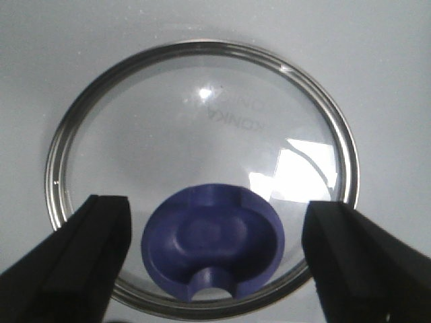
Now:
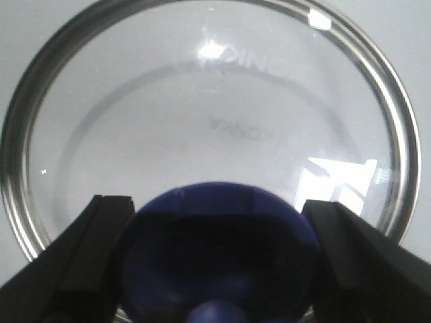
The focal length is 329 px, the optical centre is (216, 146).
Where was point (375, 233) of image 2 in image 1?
on the gripper
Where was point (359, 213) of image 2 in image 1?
hidden
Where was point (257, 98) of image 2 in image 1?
[248, 106]
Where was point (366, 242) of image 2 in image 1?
on the gripper
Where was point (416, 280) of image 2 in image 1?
on the gripper
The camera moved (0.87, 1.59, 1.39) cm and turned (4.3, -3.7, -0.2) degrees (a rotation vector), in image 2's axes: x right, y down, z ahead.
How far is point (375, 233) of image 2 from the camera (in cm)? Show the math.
Same point in image 1: it moves with the camera, so can't triangulate
Estimated depth ~ 8.6 cm
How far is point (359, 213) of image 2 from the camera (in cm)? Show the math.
Same point in image 1: hidden, so can't triangulate
Estimated depth ~ 17.6 cm
